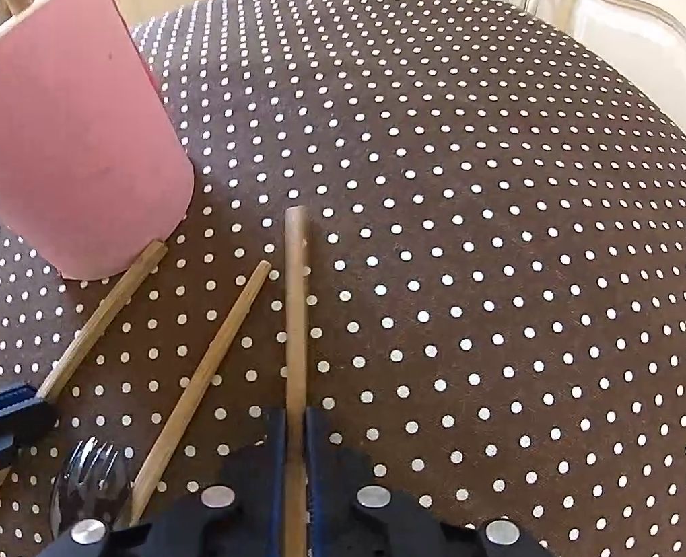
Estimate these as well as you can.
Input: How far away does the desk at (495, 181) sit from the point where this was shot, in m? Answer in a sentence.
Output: Looking through the camera, the desk at (495, 181) is about 0.164 m away.
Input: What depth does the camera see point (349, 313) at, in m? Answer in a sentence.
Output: The camera is separated from point (349, 313) by 0.140 m.
